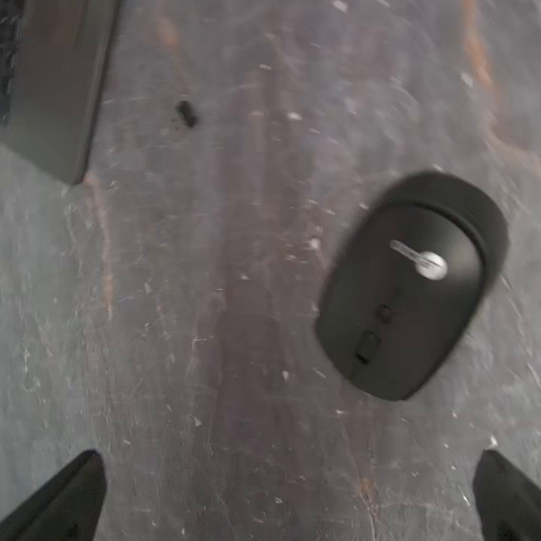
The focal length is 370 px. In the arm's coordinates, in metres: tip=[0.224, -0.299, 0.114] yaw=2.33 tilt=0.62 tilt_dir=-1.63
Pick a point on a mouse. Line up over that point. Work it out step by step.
Mouse: pixel (398, 322)
Spot straight below the gripper: (369, 374)
Error right in the image ≈ 0.014 m
Error up in the image ≈ 0.024 m
Image right, in the arm's axes = (cos(yaw), sin(yaw)) = (cos(2.33), sin(2.33)) = (-0.688, 0.725)
Image up, in the arm's axes = (-sin(yaw), cos(yaw)) = (-0.725, -0.688)
Move = error right * image right + error up * image up = 0.014 * (-0.688, 0.725) + 0.024 * (-0.725, -0.688) = (-0.027, -0.006) m
Target = tip + move = (0.224, -0.299) + (-0.027, -0.006) = (0.197, -0.305) m
Distance to move = sqrt((-0.027)^2 + (-0.006)^2) = 0.028 m
Lined up before moving (within 0.02 m)? 0.028 >= 0.02, so no
